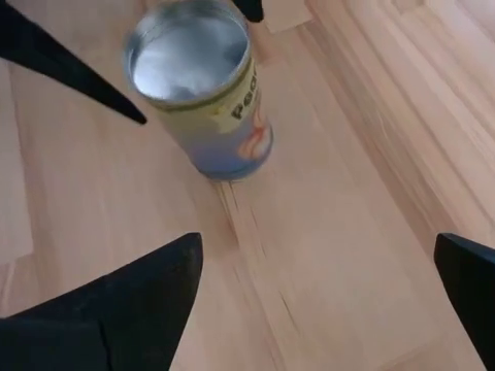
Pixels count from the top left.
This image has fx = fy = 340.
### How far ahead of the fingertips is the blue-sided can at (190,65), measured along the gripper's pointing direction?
The blue-sided can at (190,65): 0.086 m.

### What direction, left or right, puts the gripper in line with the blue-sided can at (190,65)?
I'm going with left.

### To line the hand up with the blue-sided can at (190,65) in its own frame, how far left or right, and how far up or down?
It's 0.063 m left and 0.055 m up.

